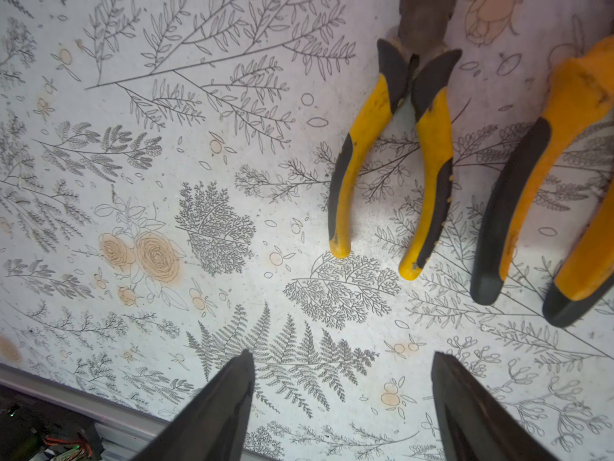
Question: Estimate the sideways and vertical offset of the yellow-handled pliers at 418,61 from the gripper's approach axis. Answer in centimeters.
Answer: In the gripper's frame, pointing the fingers straight at the yellow-handled pliers at 418,61 calls for a shift of 3.3 centimeters right and 9.7 centimeters up.

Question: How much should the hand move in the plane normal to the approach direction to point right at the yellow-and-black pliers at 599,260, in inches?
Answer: The sideways and vertical offset from the gripper's axis to the yellow-and-black pliers at 599,260 is 4.3 inches right and 1.1 inches up.

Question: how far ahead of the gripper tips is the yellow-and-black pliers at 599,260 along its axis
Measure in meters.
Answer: Approximately 0.030 meters.

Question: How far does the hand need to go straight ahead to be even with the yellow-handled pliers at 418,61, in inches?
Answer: Estimated 2.6 inches.

